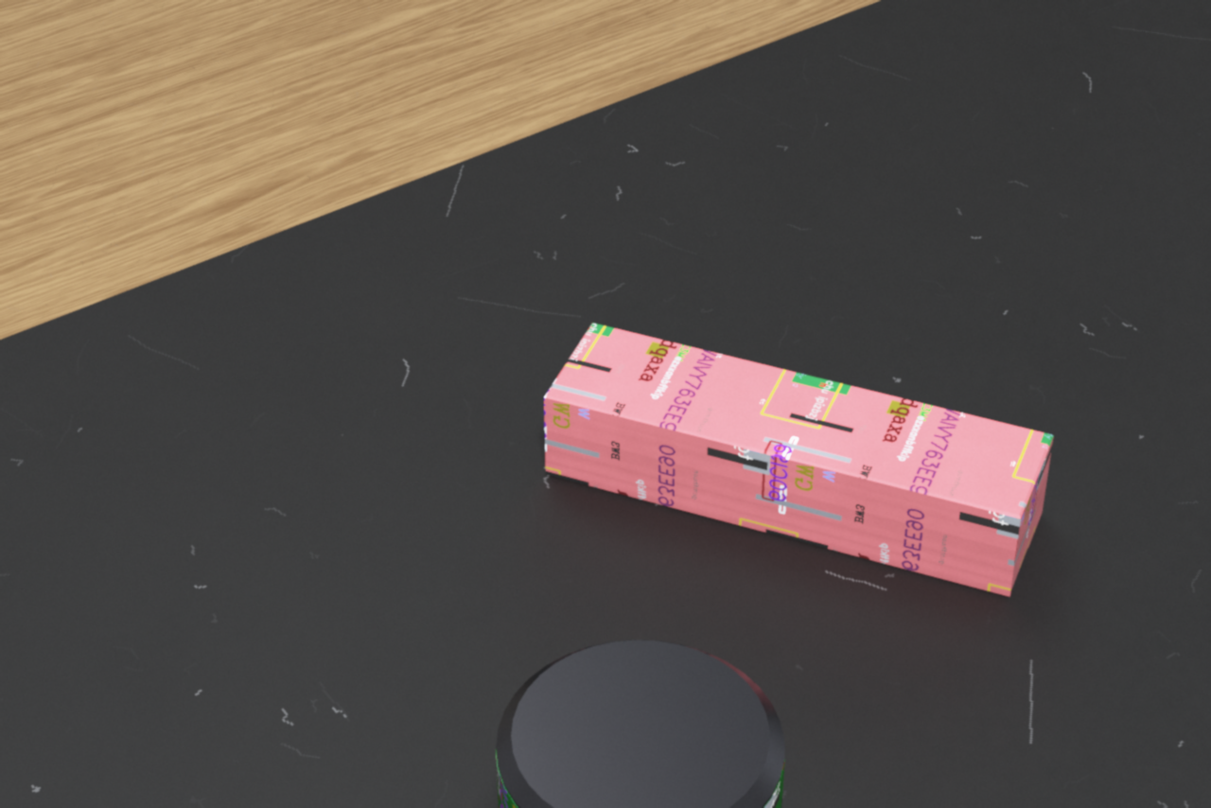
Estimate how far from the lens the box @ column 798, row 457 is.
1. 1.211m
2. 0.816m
2. 0.816m
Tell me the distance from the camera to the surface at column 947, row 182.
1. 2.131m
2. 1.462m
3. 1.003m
3. 1.003m
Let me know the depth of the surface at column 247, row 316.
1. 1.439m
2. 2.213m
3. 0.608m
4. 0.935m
4. 0.935m
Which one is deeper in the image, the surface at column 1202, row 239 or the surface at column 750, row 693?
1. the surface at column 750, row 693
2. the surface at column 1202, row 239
2. the surface at column 1202, row 239
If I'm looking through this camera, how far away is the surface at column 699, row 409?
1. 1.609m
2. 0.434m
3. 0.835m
3. 0.835m
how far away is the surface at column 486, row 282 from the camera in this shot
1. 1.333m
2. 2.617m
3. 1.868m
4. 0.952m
4. 0.952m
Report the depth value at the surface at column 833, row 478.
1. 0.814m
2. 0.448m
1. 0.814m
